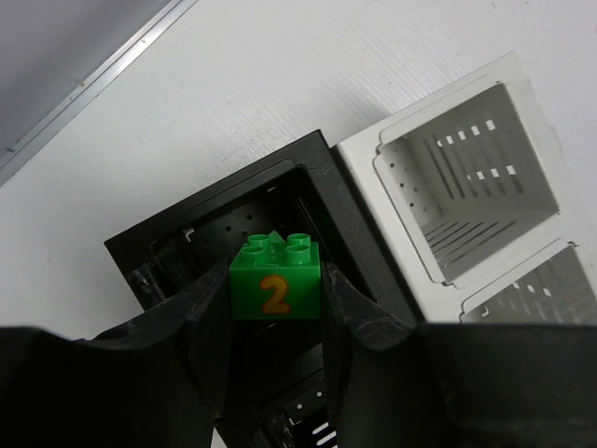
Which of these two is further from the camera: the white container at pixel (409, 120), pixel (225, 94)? pixel (225, 94)
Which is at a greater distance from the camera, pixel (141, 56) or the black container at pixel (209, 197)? pixel (141, 56)
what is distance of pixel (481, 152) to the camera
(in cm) 21.9
